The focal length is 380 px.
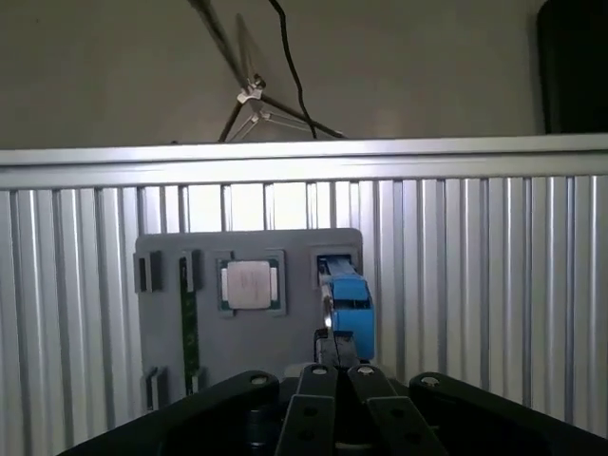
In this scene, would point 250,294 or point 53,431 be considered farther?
point 53,431

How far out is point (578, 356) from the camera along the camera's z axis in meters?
0.347

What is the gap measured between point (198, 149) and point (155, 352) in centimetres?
19.2

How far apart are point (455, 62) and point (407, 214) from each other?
102.6 centimetres

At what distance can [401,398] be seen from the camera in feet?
0.333

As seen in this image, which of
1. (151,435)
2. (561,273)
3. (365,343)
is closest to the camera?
(151,435)

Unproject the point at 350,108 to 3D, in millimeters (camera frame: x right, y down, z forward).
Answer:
(144, -384, 1157)

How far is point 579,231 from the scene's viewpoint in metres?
0.348

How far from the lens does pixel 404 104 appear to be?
1153 mm

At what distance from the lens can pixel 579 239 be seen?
348 millimetres

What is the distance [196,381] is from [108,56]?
1209 millimetres

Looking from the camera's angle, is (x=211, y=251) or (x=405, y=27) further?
(x=405, y=27)

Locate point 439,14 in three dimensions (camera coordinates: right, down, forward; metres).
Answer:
(0.422, -0.678, 1.155)

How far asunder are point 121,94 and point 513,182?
1194 mm

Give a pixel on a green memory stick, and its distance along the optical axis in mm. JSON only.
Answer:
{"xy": [189, 322], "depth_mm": 329}

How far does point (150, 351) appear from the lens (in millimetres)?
345

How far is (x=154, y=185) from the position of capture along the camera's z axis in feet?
1.143

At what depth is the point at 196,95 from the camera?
117.0 cm
